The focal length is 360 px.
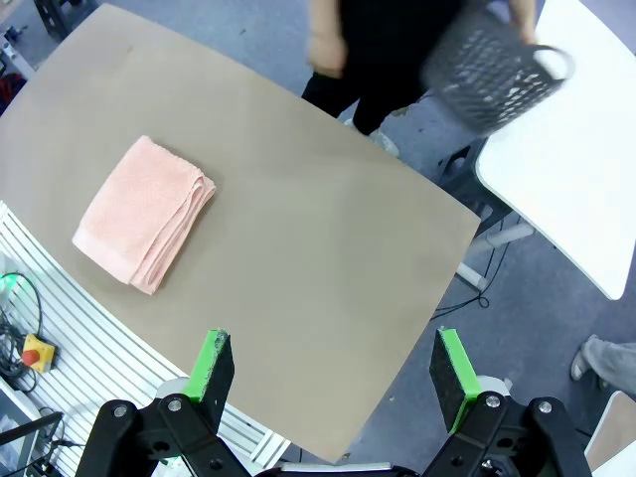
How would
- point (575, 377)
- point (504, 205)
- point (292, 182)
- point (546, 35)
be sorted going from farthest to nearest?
point (575, 377)
point (504, 205)
point (546, 35)
point (292, 182)

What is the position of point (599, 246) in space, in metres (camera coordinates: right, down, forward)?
(0.772, 0.005, 0.779)

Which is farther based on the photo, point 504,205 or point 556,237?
point 504,205

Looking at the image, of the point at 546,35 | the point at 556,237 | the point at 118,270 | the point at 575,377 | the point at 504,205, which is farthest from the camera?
the point at 575,377

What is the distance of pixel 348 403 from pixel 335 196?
0.409 m

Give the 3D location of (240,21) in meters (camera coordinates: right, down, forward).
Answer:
(-0.457, -1.298, 1.773)

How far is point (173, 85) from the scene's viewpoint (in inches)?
28.40

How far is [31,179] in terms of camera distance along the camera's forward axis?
2.128ft

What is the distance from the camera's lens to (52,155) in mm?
664

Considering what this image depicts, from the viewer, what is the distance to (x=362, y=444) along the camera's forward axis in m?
1.485

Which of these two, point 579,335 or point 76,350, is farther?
point 579,335

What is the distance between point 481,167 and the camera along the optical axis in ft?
2.521

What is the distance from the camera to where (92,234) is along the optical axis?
58.9cm

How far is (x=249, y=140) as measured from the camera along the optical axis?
2.347 feet

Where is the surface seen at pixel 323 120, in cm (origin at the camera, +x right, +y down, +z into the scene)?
(0.8, -26.7, 74.0)

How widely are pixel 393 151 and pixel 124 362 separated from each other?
1.509 m

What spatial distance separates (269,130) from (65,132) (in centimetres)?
50.6

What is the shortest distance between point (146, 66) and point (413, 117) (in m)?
1.440

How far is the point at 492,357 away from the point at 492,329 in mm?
142

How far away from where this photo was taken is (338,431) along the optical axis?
0.634m

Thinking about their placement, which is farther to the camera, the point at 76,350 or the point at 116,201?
the point at 76,350

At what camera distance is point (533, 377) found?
5.260ft

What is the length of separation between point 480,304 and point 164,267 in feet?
4.959
